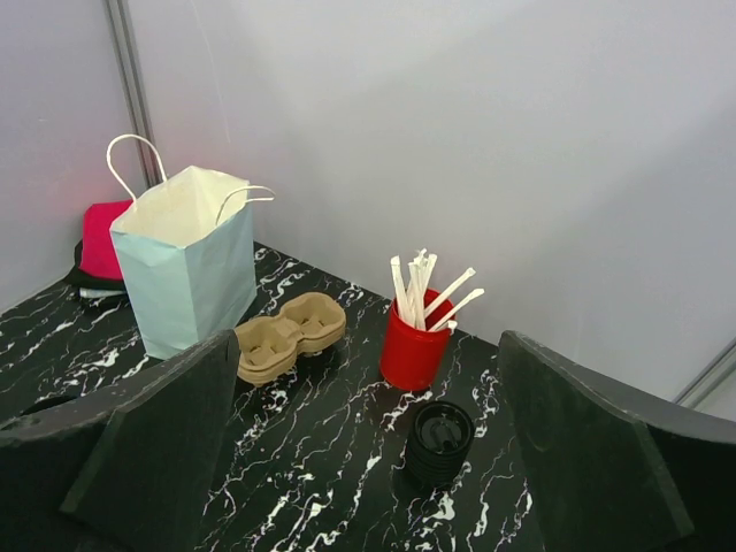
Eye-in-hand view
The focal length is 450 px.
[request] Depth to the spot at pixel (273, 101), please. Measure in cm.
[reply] Along the camera's viewing axis, the spot at pixel (273, 101) is 82 centimeters out.
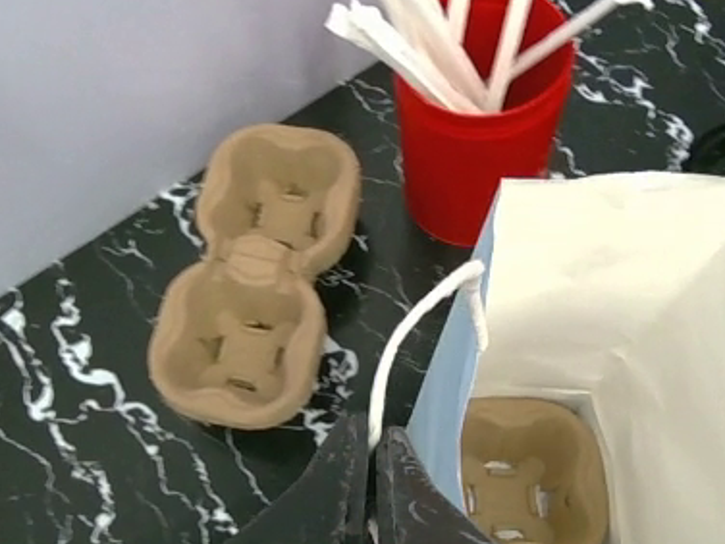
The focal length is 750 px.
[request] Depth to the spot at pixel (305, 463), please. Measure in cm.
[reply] Along the camera's viewing axis, the spot at pixel (305, 463) is 11 centimeters out.
